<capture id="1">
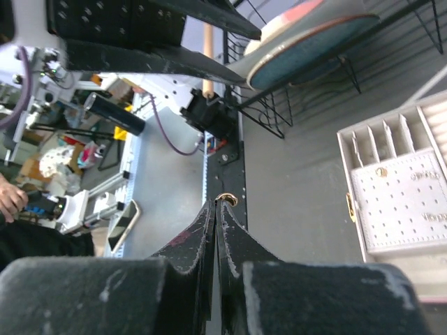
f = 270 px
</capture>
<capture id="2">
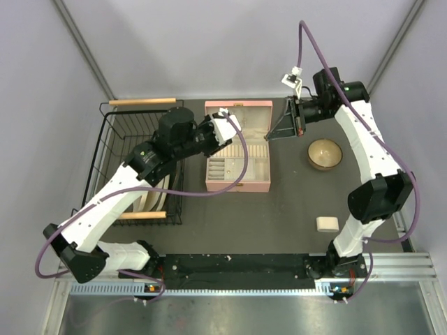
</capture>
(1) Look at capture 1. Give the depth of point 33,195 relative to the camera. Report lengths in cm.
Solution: 103.1
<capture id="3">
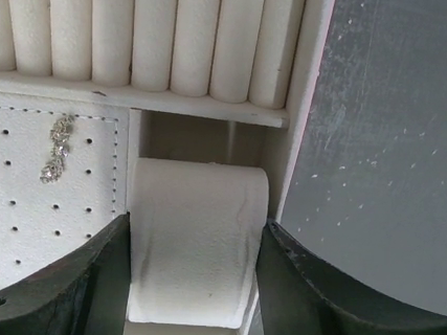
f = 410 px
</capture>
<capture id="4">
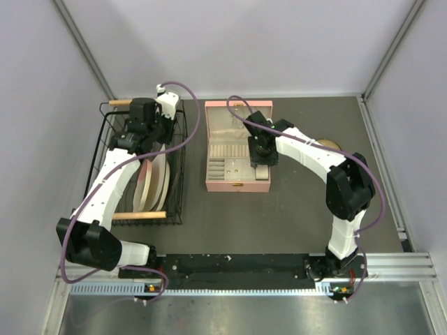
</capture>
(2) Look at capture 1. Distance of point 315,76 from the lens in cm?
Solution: 46.4
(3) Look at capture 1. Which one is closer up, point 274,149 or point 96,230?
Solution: point 274,149
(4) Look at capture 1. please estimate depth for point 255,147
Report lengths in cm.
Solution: 62.3
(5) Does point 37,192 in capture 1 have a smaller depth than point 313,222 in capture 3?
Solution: Nope.
